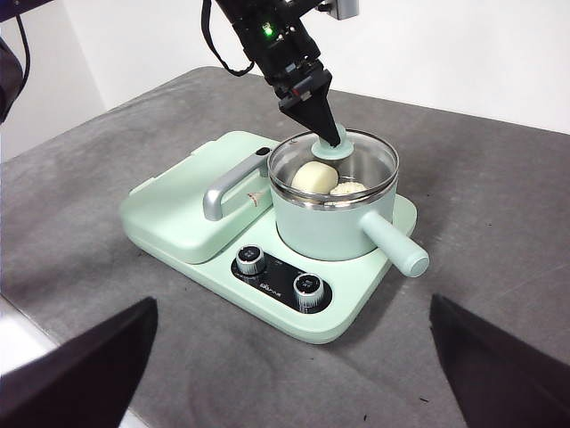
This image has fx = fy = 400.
Between the surface at column 540, row 310 and the surface at column 442, row 169, which is nearer the lens? Answer: The surface at column 540, row 310, by the look of it.
Between the smooth cream bun near column 313, row 176 and the surface at column 534, row 180, which is nearer the lens? Answer: The smooth cream bun near column 313, row 176, by the look of it.
Between the surface at column 83, row 78 and the surface at column 489, row 266, which is nearer the lens? Answer: The surface at column 489, row 266, by the look of it.
Between the surface at column 356, row 339 and the surface at column 52, row 24, which is nearer the lens? Answer: The surface at column 356, row 339, by the look of it.
Please estimate how far the surface at column 442, row 169 lies from the smooth cream bun near column 313, row 176. Answer: I'd say 30.2 centimeters.
